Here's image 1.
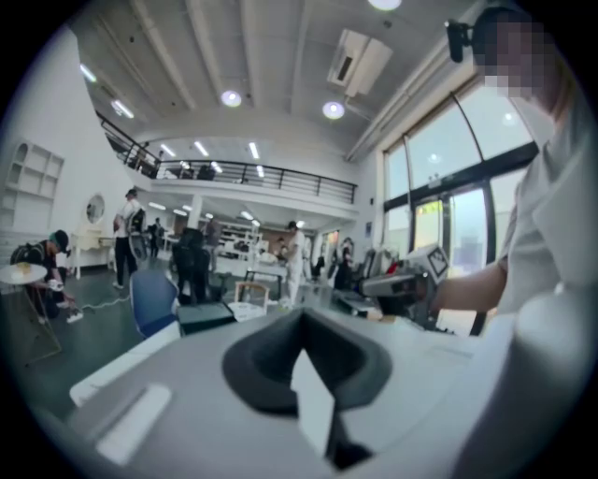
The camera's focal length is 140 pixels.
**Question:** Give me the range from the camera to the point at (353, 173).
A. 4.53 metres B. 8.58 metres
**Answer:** A.

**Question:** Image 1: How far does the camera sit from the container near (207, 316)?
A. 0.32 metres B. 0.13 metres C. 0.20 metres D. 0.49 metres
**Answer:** D.

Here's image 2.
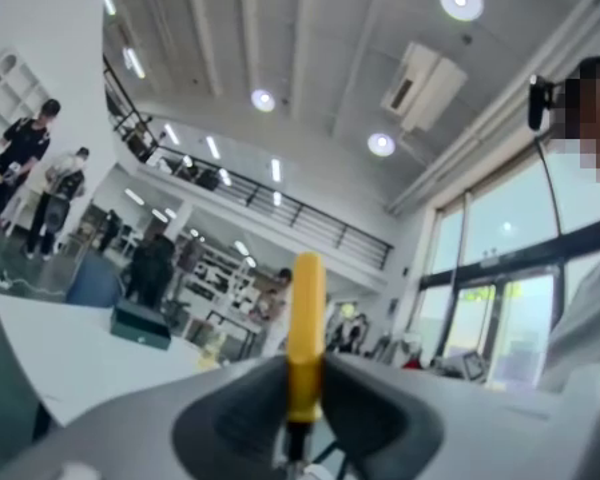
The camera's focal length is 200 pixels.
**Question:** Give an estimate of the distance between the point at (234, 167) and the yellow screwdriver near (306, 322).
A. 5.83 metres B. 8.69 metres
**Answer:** B.

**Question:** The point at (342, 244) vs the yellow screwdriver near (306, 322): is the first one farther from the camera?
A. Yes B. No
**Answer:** A.

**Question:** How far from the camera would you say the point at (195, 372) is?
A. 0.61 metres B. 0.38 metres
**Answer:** A.

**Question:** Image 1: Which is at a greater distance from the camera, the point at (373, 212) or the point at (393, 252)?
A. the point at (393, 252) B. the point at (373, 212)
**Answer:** B.

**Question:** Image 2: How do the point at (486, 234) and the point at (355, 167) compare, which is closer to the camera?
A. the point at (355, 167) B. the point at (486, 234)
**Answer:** B.

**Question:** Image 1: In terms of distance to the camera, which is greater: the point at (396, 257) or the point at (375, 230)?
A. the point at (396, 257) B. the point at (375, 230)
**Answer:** B.

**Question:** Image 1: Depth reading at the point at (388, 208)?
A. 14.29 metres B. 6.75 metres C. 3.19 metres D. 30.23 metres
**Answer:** C.

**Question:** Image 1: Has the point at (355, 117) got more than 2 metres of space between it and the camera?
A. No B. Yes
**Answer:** B.

